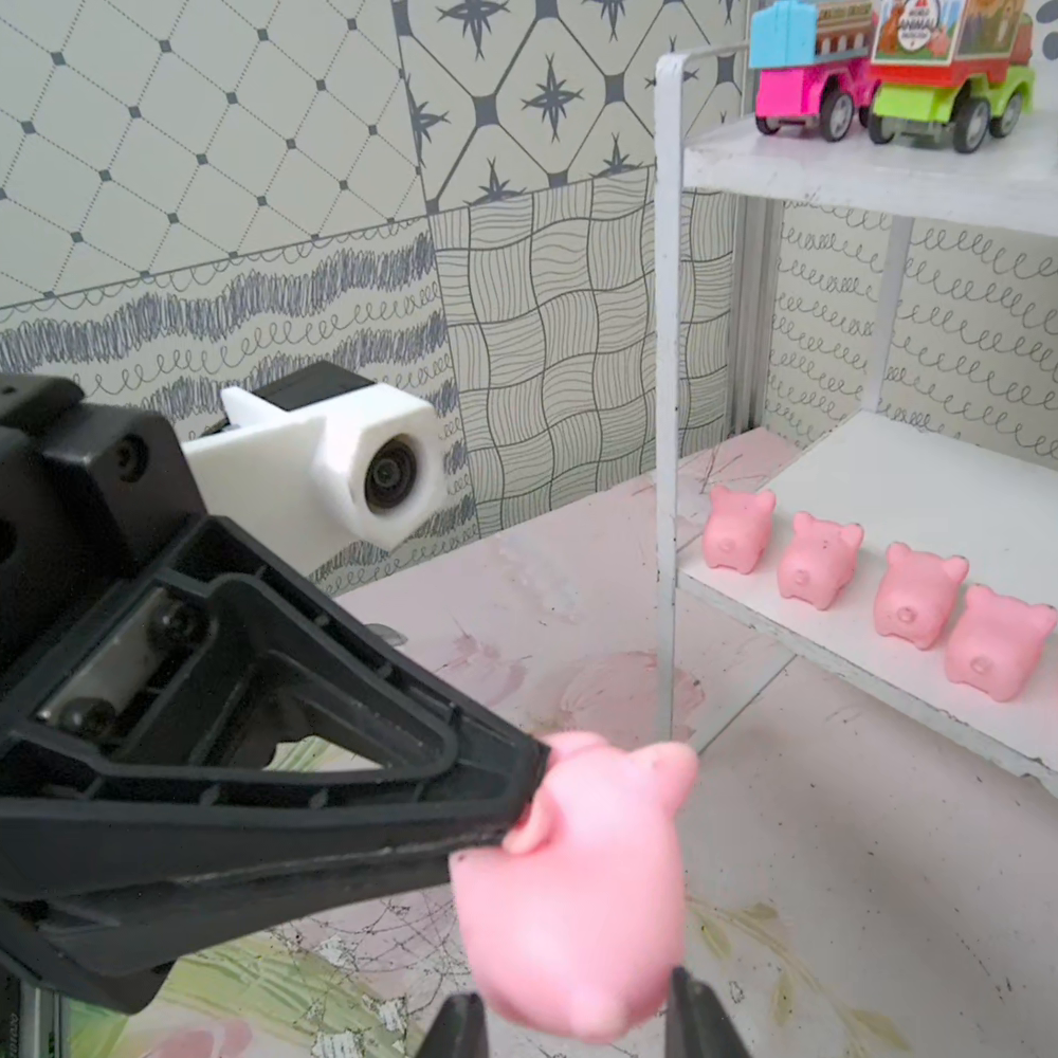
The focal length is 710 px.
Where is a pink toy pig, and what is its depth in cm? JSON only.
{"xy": [567, 901], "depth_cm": 9.9}
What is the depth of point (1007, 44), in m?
0.197
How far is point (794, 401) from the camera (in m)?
0.769
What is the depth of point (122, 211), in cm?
45.7
